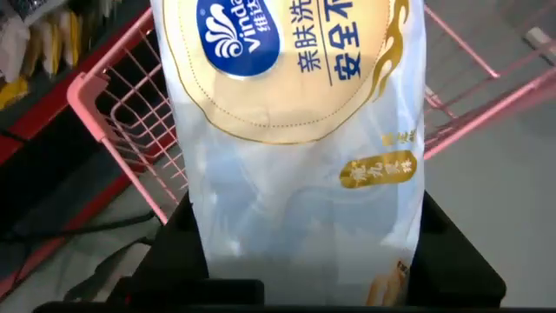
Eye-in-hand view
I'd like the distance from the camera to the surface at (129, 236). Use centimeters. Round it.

101 cm

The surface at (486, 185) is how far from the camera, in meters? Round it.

0.94 m

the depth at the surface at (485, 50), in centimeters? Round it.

101 cm

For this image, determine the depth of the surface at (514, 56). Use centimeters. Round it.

100 cm

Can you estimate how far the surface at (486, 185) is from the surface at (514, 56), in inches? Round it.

19 in

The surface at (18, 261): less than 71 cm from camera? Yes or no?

No

